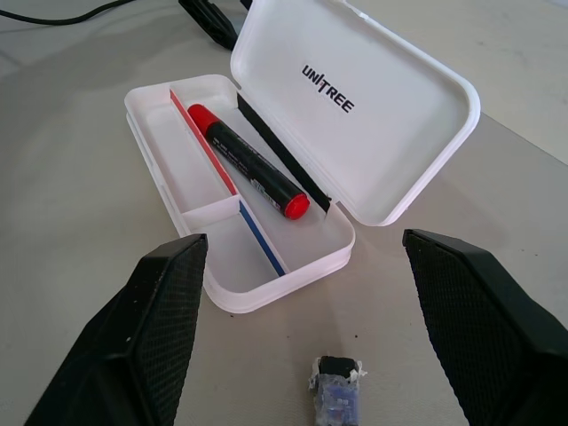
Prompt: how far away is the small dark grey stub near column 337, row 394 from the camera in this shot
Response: About 14.5 cm.

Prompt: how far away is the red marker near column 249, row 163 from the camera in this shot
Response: About 23.4 cm.

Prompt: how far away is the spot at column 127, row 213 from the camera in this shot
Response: About 21.7 cm.

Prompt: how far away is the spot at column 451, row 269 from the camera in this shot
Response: About 7.8 cm.

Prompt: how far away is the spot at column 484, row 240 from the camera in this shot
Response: About 22.0 cm.

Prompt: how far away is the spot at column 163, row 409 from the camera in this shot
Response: About 6.7 cm.

